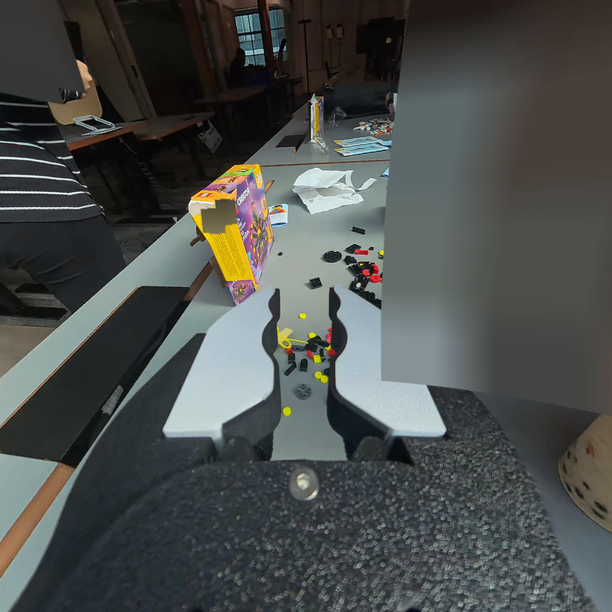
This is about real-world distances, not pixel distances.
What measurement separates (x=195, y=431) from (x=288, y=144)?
1.346m

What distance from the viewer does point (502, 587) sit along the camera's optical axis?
0.038 meters

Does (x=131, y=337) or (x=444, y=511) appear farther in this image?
(x=131, y=337)

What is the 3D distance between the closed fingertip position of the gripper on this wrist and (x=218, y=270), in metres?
0.278

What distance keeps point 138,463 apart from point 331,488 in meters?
0.042

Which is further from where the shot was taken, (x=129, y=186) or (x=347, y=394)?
(x=129, y=186)

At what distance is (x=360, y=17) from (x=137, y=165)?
5.474 metres

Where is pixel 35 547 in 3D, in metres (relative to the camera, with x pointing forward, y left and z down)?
(0.192, 0.202, 0.181)

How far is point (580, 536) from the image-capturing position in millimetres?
173

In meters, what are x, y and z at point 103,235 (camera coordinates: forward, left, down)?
(0.789, 0.621, -0.216)

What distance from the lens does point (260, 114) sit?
4.682 meters

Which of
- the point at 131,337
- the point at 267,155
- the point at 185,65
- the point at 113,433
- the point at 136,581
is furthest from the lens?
the point at 185,65

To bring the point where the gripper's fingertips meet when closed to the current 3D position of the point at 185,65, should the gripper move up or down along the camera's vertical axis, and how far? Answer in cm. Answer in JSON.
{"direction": "up", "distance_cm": 418.0}

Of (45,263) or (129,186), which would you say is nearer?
(45,263)

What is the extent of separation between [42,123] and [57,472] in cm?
89.1

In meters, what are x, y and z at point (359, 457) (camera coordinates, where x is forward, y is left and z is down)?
(0.056, -0.012, 0.033)

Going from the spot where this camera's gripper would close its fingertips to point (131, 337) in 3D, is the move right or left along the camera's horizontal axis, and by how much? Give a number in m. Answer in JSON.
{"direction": "left", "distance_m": 0.234}

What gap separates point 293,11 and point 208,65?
2248mm

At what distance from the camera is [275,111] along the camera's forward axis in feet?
16.217

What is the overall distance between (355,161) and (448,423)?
973mm

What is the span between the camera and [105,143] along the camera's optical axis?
5.729ft

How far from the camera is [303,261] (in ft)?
1.478

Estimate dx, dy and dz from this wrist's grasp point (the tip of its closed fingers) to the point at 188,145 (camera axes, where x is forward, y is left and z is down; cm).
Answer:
(278.4, 134.3, -182.4)

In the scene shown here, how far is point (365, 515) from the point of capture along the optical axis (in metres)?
0.045

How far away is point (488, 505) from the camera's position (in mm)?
50

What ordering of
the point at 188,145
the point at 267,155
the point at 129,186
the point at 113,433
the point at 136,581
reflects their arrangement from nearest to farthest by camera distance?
the point at 136,581 < the point at 113,433 < the point at 267,155 < the point at 129,186 < the point at 188,145

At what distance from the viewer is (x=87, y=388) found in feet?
0.956
